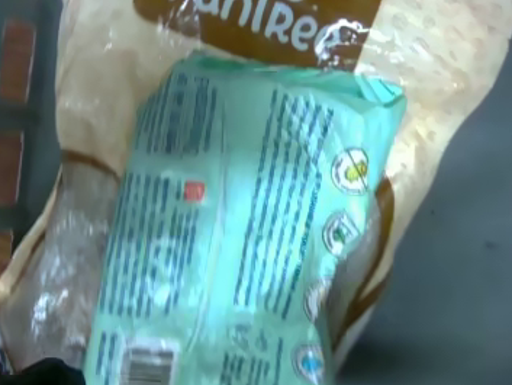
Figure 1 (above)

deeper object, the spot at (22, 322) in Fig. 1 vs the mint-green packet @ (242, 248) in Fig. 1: the spot at (22, 322) in Fig. 1
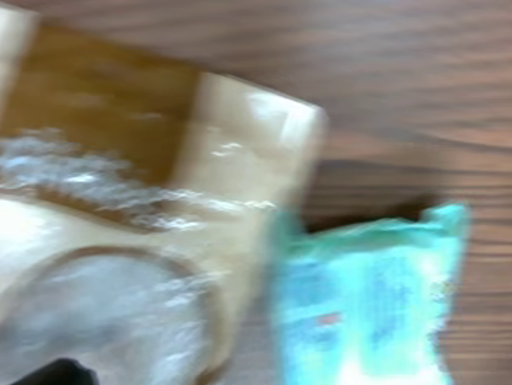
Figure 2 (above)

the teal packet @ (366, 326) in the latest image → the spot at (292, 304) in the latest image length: 0.029 m
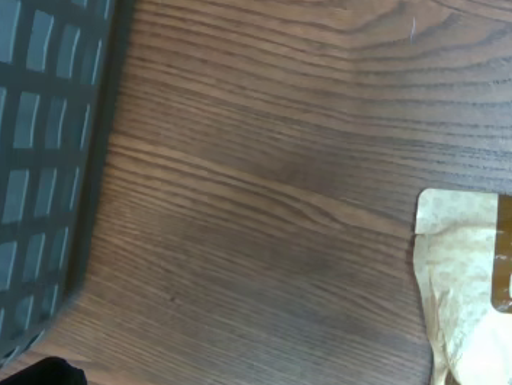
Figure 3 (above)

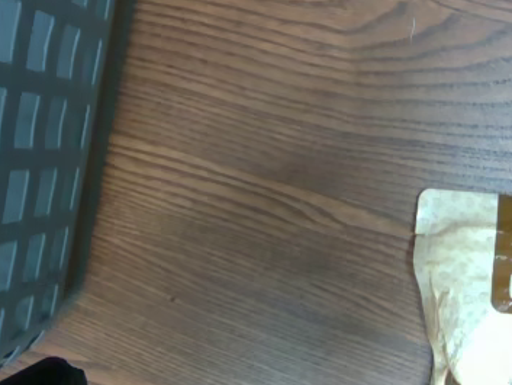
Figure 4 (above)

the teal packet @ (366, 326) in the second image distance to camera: 0.171 m
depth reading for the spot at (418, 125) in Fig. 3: 0.271 m
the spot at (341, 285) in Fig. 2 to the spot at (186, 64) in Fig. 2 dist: 0.096 m
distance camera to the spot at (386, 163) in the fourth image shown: 0.278 m
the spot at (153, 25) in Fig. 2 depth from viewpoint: 0.173 m
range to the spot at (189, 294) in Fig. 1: 0.135 m
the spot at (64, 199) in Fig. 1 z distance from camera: 0.152 m
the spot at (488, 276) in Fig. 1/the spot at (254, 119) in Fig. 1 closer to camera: the spot at (254, 119) in Fig. 1
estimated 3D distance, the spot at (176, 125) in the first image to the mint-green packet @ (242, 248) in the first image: 0.038 m
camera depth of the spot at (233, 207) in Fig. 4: 0.307 m
